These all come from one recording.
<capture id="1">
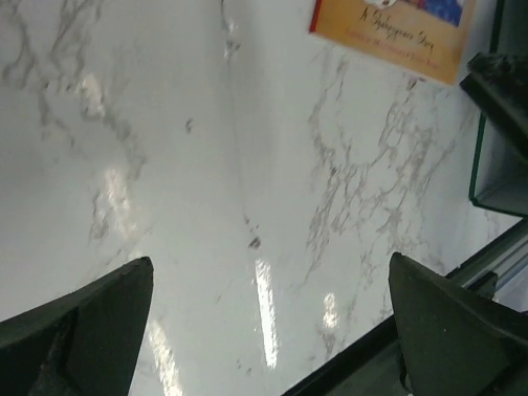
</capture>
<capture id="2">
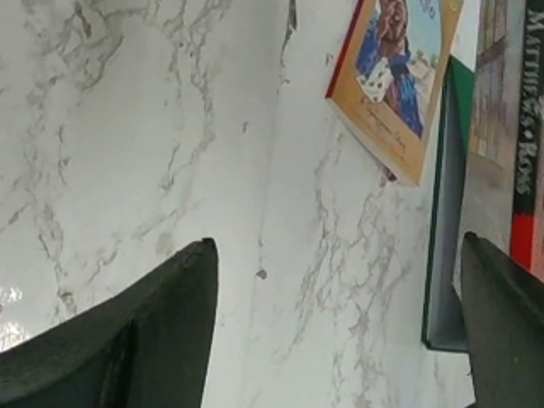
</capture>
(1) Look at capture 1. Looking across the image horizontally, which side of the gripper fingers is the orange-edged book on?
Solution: right
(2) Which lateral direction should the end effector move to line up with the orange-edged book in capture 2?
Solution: right
